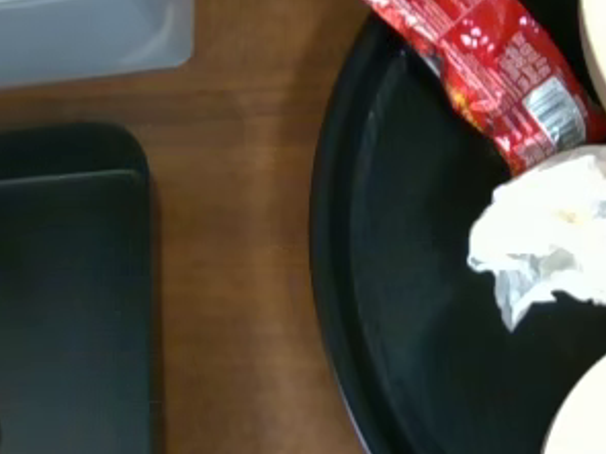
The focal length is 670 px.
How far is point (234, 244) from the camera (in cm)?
28.9
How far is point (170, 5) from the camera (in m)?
0.266
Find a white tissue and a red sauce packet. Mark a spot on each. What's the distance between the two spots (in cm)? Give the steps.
White tissue: at (574, 232), depth ≈ 24.6 cm
Red sauce packet: at (469, 29), depth ≈ 27.4 cm
Gap in the image plane ≈ 8.7 cm
Depth gap = 27.4 - 24.6 = 2.8 cm
Distance = √(gap in the image plane² + depth gap²) = √(8.7² + 2.8²) = 9.1 cm
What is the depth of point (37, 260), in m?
0.289
